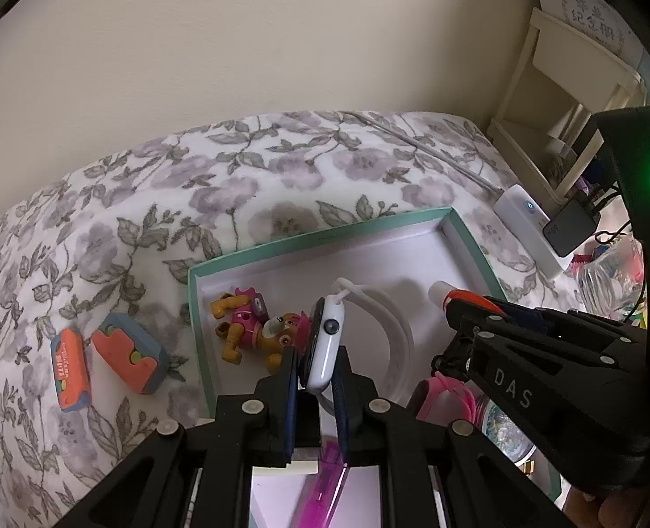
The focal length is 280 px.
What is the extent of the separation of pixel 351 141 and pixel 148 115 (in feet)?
0.949

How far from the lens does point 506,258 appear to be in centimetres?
24.6

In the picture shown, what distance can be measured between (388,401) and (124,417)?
0.203 meters

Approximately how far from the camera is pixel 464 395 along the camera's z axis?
138mm

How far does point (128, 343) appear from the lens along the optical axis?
160 millimetres

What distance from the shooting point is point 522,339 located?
0.085 meters

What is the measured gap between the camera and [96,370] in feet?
0.526

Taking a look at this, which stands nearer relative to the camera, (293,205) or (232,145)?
(293,205)

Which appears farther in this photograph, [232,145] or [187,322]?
[232,145]

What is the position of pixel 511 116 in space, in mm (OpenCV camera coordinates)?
(375, -302, 397)

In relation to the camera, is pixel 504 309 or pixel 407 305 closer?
pixel 504 309

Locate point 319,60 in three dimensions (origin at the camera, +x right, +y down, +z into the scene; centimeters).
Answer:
(-0.3, -28.3, 30.5)

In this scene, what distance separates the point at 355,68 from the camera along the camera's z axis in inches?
12.74

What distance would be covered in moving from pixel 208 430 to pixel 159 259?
199 millimetres

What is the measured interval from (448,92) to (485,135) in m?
0.143

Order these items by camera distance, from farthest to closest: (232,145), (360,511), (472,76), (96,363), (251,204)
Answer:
(472,76) → (232,145) → (251,204) → (96,363) → (360,511)

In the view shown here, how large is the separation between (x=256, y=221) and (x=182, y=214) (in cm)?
7.8

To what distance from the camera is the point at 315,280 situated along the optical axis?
214 millimetres

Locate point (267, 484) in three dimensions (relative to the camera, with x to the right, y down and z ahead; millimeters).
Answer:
(-37, 145, 136)

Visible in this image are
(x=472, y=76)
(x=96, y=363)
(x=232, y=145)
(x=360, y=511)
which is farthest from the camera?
(x=472, y=76)

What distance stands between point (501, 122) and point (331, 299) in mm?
547

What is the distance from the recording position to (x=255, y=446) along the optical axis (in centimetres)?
6.2

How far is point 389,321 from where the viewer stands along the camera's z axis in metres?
0.143
